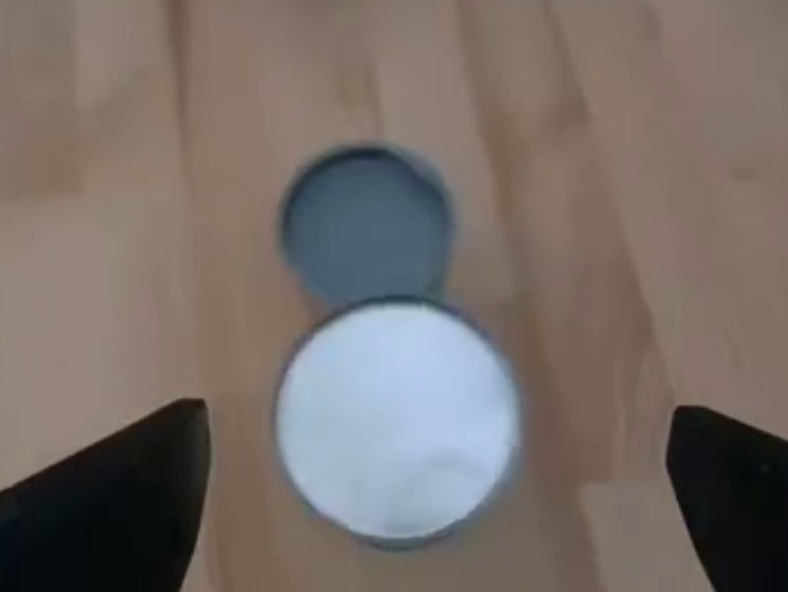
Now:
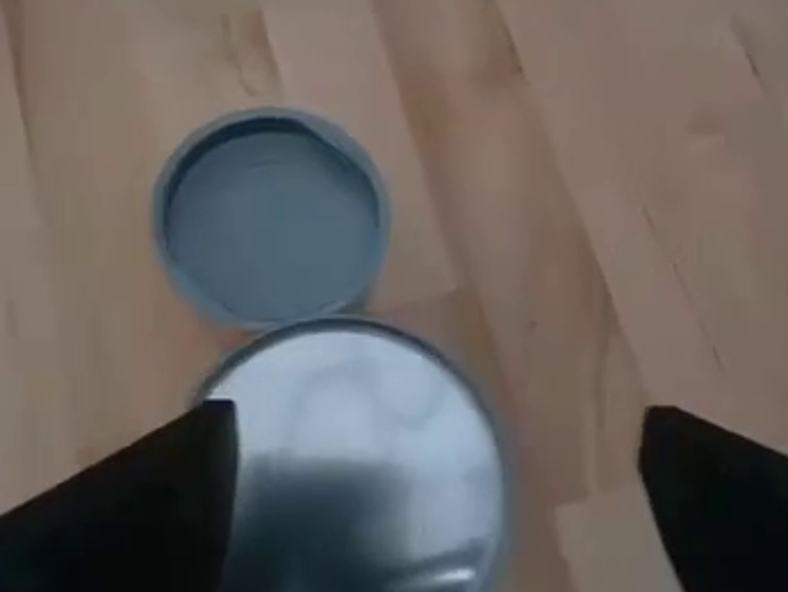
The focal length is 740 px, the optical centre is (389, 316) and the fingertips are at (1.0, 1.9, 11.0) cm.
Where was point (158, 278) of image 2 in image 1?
[277, 271]
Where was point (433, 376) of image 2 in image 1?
[476, 345]
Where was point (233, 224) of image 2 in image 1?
[336, 229]
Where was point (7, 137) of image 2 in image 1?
[168, 154]
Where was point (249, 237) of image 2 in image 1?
[347, 240]
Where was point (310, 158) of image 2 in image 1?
[399, 181]
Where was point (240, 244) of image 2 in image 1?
[340, 244]
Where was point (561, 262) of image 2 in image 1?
[607, 276]
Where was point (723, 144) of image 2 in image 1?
[762, 190]
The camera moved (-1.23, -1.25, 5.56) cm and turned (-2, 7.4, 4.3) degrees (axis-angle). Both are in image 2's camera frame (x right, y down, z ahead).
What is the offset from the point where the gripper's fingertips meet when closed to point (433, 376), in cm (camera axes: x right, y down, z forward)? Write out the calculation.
Match in image 1: (476, 345)
Lens distortion: small
With the camera's turn undone = (476, 345) rotated by (2, -7.4, -4.3) degrees = (381, 316)
Disparity in y = 316 - 376 = -60 px
Pixels from centre = 316 - 316 = 0 px
Depth = (focal length * move down - pixels from centre * move ahead) / disparity = (740 * (-1.25) - 0 * 5.56) / (-60) = (-925 - 0) / (-60) = -925 / (-60) = 15.4 cm
Right of the camera = (x - centre x) * depth / focal length = (433 - 389) * 15.4 / 740 = 0.9 cm
Down from the camera = (y - centre y) * depth / focal length = (376 - 316) * 15.4 / 740 = 1.2 cm
Offset = (right, down, depth) - fingertips = (0.9, 1.2, 15.4) - (1.0, 1.9, 11.0) = (-0.1, -0.7, 4.4) cm
Between the fingers? no
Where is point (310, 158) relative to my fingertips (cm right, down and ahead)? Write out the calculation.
Match in image 1: (399, 181)
Lens distortion: small
With the camera's turn undone = (399, 181) rotated by (2, -7.4, -4.3) degrees = (292, 156)
Disparity in x = 292 - 310 = -18 px
Pixels from centre = 292 - 389 = -97 px
Depth = (focal length * move right - pixels from centre * move ahead) / disparity = (740 * (-1.23) - (-97) * 5.56) / (-18) = (-910.2 - (-539.32)) / (-18) = -370.88 / (-18) = 20.6 cm
Right of the camera = (x - centre x) * depth / focal length = (310 - 389) * 20.6 / 740 = -2.2 cm
Down from the camera = (y - centre y) * depth / focal length = (158 - 316) * 20.6 / 740 = -4.4 cm
Offset = (right, down, depth) - fingertips = (-2.2, -4.4, 20.6) - (1.0, 1.9, 11.0) = (-3.2, -6.3, 9.6) cm
Between the fingers? no
